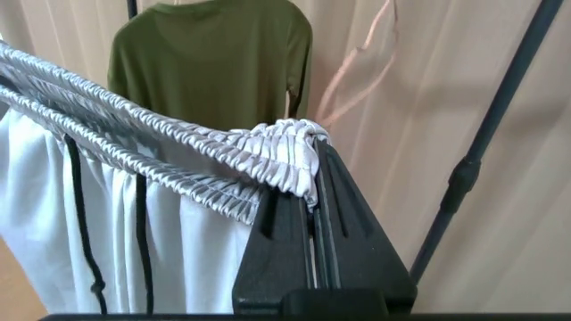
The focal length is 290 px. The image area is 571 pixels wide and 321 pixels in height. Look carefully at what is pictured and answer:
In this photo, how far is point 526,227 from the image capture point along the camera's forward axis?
0.668 metres

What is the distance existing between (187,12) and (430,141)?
1.881ft

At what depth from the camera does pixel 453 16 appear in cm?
53.2

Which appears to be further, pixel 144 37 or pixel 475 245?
pixel 475 245

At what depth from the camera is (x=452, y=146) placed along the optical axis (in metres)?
0.643

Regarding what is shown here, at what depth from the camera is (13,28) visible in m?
0.903

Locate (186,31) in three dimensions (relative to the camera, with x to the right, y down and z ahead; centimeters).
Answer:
(-18.9, -24.7, 55.2)

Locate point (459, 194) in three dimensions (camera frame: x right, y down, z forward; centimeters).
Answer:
(25.9, 5.1, 42.8)

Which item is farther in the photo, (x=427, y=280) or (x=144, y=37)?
(x=427, y=280)

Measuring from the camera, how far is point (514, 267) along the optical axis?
0.724 m

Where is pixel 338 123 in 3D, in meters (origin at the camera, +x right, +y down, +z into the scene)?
(0.131, -0.090, 0.705)

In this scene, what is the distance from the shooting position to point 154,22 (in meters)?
0.519

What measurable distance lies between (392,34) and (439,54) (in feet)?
0.331

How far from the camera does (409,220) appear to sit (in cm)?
76.4

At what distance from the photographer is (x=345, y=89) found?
2.164 feet

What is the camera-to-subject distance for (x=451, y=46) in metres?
0.556

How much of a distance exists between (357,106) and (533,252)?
1.817 ft

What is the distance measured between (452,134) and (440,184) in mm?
129

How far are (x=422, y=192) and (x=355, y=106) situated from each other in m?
0.273

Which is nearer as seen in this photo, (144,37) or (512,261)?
(144,37)

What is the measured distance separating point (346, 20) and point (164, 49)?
366 mm
